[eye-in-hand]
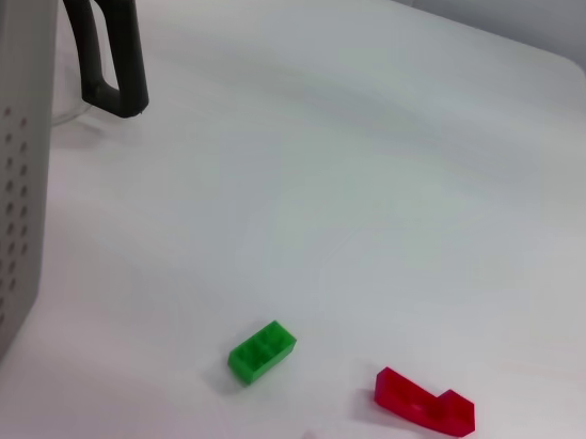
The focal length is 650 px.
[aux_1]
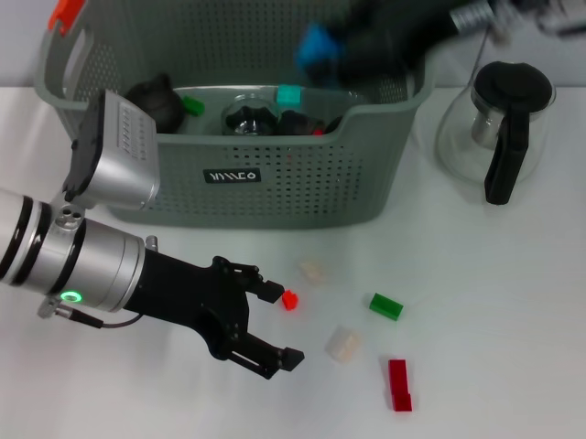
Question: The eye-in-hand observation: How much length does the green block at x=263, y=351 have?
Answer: around 33 millimeters

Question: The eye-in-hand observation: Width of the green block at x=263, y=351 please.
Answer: around 18 millimeters

